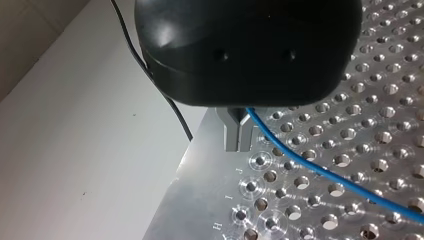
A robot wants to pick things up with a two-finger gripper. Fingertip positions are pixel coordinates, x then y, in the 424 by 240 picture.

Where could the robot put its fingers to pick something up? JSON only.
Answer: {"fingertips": [[331, 206], [345, 161]]}

